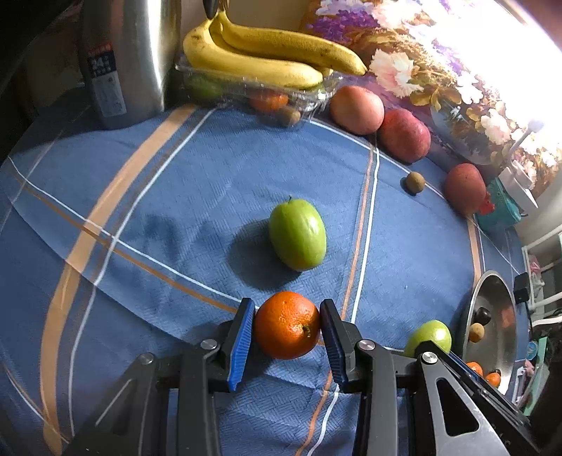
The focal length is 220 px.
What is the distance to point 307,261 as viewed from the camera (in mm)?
140

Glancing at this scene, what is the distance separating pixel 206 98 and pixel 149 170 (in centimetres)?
11.5

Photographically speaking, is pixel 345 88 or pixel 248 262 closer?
pixel 248 262

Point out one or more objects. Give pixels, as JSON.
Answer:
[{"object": "steel thermos", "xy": [119, 62]}]

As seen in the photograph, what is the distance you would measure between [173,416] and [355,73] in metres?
0.351

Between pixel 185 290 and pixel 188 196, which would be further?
pixel 188 196

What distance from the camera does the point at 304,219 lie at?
138 mm

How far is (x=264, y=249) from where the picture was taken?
15.9 centimetres

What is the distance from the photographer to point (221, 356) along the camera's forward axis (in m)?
0.075

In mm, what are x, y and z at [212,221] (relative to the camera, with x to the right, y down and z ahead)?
(-54, -19, 156)

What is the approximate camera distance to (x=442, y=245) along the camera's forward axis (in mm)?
211

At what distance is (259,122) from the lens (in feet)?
0.684

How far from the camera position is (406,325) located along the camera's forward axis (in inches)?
6.47

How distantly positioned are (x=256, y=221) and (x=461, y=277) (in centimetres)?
25.4

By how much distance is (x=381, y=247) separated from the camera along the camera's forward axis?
18.7cm

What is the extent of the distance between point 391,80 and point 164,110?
305 mm

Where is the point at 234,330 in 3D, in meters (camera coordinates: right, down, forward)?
(-0.022, 0.037, 0.089)

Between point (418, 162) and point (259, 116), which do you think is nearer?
point (259, 116)
